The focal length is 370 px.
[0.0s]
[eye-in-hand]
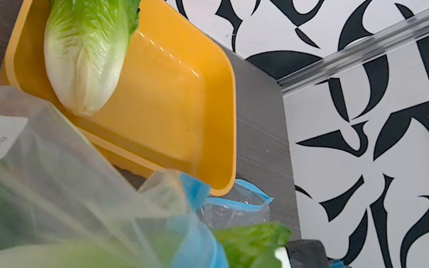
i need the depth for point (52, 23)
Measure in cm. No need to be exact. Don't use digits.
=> thirty-eight centimetres
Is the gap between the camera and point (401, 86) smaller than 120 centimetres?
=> yes
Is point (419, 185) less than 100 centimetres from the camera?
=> yes
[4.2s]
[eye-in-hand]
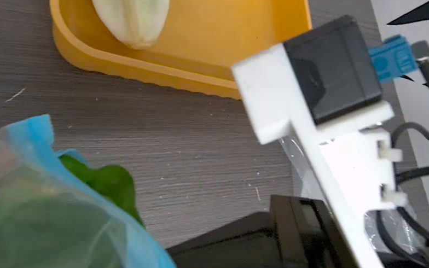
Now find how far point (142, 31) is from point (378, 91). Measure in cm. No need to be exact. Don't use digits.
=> twenty-nine centimetres
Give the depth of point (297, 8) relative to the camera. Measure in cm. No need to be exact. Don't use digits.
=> fifty-two centimetres
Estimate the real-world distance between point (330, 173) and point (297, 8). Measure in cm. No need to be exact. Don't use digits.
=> forty-four centimetres
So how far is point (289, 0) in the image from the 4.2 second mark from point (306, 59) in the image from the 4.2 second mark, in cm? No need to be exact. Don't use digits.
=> forty-four centimetres
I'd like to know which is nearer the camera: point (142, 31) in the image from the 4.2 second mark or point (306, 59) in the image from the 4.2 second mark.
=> point (306, 59) in the image from the 4.2 second mark
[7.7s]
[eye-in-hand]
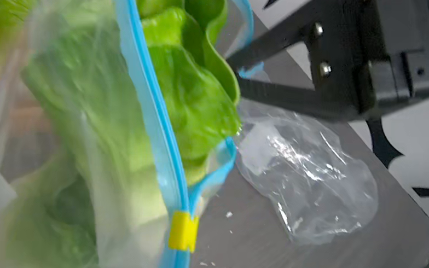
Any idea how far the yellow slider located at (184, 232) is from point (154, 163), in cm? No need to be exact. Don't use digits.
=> three centimetres
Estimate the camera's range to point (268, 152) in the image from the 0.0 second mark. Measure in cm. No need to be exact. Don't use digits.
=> eighty centimetres
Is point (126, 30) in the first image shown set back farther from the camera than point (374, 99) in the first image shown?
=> no
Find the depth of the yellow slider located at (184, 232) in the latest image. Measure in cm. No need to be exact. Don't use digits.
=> fourteen centimetres
